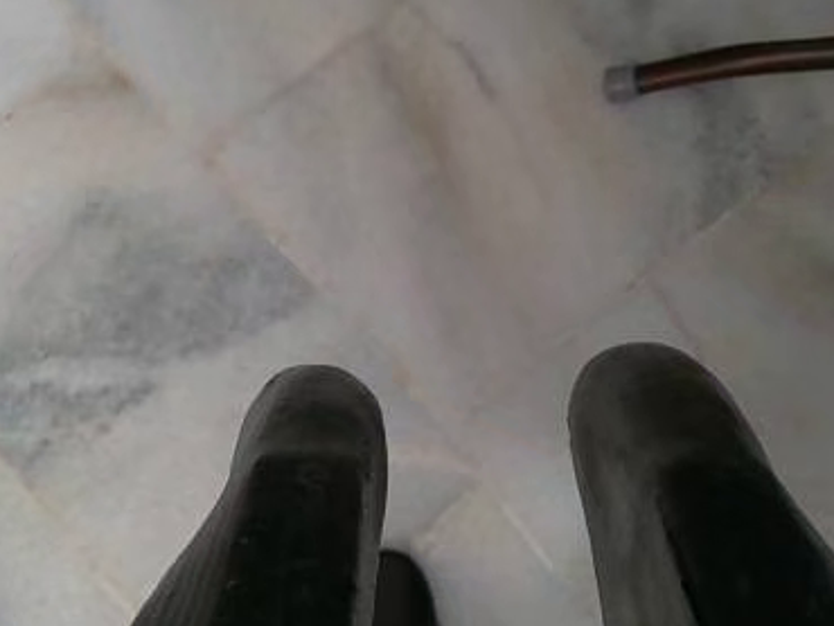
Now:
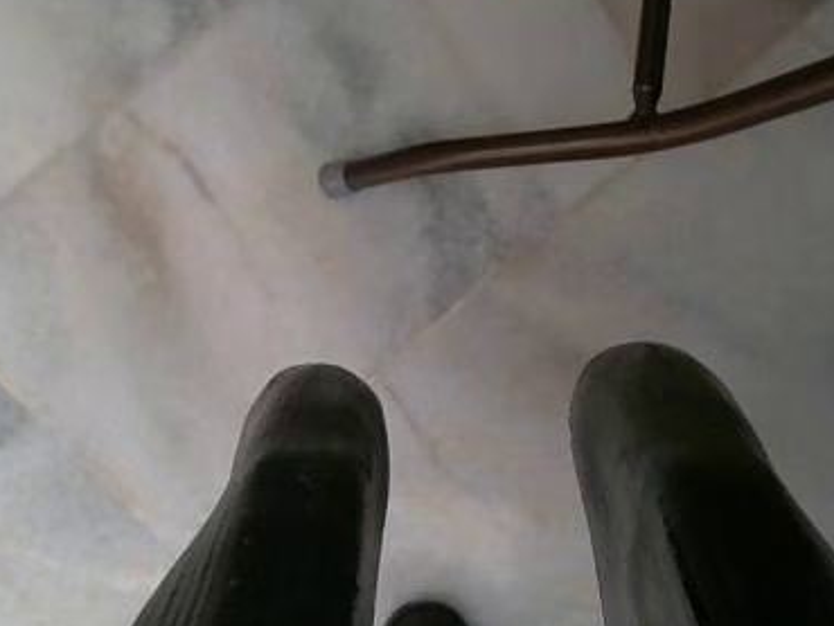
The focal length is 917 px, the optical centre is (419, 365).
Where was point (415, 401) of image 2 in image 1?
[682, 303]
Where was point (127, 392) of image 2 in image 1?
[407, 275]
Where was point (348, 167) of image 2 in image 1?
[637, 69]
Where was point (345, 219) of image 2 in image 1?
[621, 125]
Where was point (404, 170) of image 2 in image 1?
[691, 72]
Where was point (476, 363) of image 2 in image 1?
[741, 271]
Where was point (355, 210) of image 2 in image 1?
[630, 117]
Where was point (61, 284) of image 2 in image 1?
[348, 168]
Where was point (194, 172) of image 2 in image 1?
[478, 69]
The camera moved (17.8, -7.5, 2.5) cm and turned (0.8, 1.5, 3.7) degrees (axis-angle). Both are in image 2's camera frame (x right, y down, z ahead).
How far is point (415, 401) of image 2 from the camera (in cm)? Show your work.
Match in image 1: (682, 303)
Lens distortion: small
Without the rotation = (682, 303) rotated by (-0.8, -1.5, -3.7) degrees = (652, 300)
Shift in x = 652 - 415 = 237 px
Pixels from centre = 652 - 419 = 233 px
Depth = (focal length · move right - pixels from centre · move ahead) / shift = (917 · 17.8 - 233 · 2.5) / 237 = (16322.6 - 582.5) / 237 = 15740.1 / 237 = 66.4 cm
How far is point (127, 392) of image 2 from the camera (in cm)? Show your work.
Match in image 1: (407, 275)
Lens distortion: small
Without the rotation = (407, 275) rotated by (-0.8, -1.5, -3.7) degrees = (378, 290)
Shift in x = 378 - 127 = 251 px
Pixels from centre = 378 - 419 = -41 px
Depth = (focal length · move right - pixels from centre · move ahead) / shift = (917 · 17.8 - (-41) · 2.5) / 251 = (16322.6 - (-102.5)) / 251 = 16425.1 / 251 = 65.4 cm
